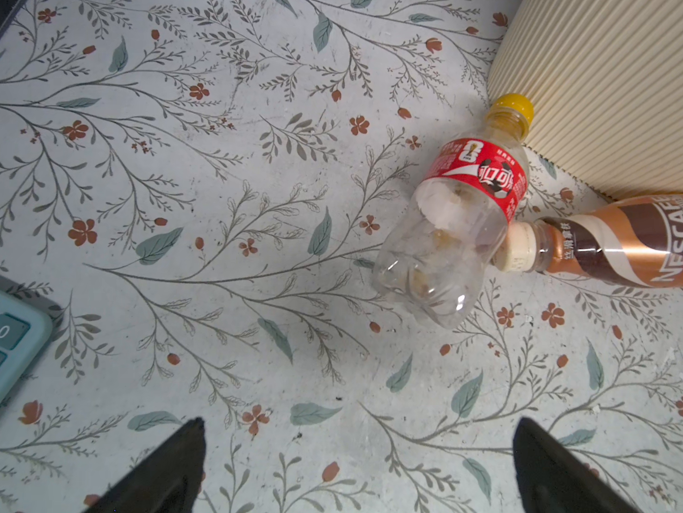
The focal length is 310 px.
How far away from the viewer does the spot at pixel (446, 452) sit?
A: 19.1 centimeters
B: 11.6 centimeters
A
Of the spot at pixel (624, 36) and the spot at pixel (315, 66), which sits deeper in the scene?
A: the spot at pixel (624, 36)
B: the spot at pixel (315, 66)
B
Give me the depth of the spot at pixel (59, 300).
A: 2.0 centimeters
B: 4.4 centimeters
C: 20.8 centimeters
D: 9.6 centimeters
C
How far does the camera sit from the spot at pixel (453, 268)?
A: 45.4 centimeters
B: 27.1 centimeters
C: 76.1 centimeters
D: 16.2 centimeters
D
What is the depth value of the spot at pixel (524, 92)?
A: 22.0 centimeters
B: 37.6 centimeters
A
